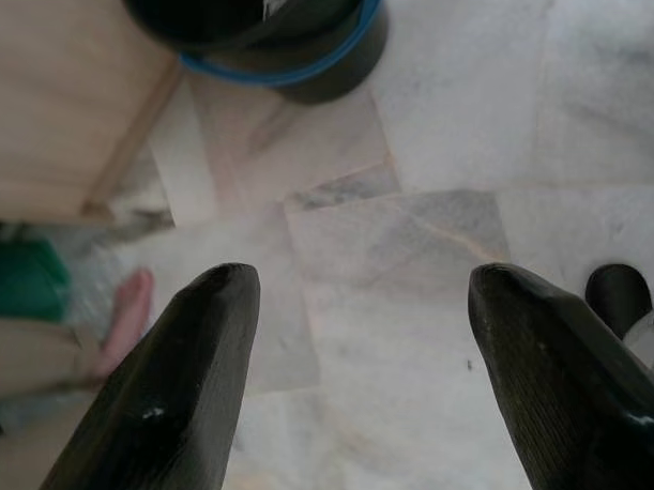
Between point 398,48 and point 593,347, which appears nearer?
point 593,347

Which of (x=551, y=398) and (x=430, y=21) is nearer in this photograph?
(x=551, y=398)

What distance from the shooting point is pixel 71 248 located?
0.939 metres

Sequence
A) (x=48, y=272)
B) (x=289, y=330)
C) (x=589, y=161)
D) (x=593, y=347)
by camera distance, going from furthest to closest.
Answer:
(x=48, y=272)
(x=289, y=330)
(x=589, y=161)
(x=593, y=347)

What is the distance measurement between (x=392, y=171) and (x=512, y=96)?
0.652 feet

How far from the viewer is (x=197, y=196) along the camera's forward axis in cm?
81.7

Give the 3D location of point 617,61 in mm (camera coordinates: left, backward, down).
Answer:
(-387, -568, -245)

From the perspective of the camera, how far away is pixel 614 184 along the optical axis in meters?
0.561

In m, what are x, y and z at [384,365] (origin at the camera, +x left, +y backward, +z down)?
(-0.088, -0.670, 0.186)

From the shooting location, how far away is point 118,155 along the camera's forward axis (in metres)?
0.799

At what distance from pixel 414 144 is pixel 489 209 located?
0.148m

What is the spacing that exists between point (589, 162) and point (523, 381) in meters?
0.607

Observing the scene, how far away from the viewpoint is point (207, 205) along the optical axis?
2.650ft

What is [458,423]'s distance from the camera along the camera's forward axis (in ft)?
2.059

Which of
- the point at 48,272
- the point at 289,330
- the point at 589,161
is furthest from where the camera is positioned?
the point at 48,272

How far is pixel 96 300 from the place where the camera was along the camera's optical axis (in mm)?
908

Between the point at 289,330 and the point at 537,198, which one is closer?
the point at 537,198

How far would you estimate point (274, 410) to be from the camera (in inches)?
29.26

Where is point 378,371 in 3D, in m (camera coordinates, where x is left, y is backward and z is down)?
(-0.078, -0.674, 0.197)

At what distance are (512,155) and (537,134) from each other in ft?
0.144

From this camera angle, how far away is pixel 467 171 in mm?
626

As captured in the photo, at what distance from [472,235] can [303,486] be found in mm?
499

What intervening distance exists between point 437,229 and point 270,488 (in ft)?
1.734
